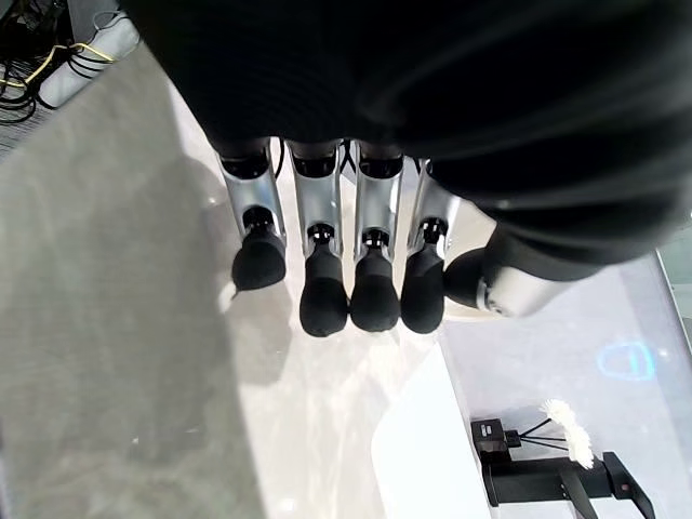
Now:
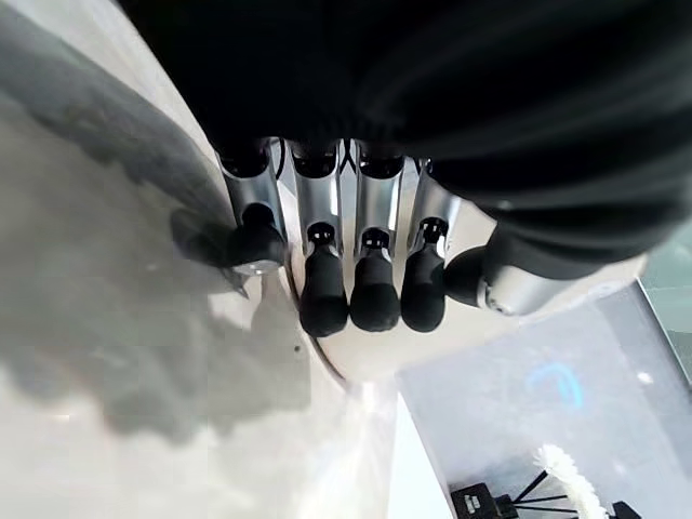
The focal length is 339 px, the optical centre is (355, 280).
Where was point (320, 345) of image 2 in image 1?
hidden
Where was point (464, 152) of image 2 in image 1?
on the gripper
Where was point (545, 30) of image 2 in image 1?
on the gripper
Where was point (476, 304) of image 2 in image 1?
on the gripper
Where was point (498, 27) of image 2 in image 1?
on the gripper
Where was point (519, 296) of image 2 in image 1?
on the gripper
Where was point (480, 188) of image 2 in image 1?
on the gripper
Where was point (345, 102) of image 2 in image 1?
on the gripper
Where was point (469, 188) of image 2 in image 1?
on the gripper
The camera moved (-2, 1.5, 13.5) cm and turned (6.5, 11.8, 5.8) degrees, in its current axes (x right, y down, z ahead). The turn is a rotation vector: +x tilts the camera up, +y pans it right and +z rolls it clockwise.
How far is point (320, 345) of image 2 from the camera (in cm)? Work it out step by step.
In image 1: hidden, so can't triangulate
Depth by eye: about 18.6 cm
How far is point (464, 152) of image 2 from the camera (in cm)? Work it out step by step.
In image 1: it moves with the camera, so can't triangulate
Depth by eye: about 6.4 cm
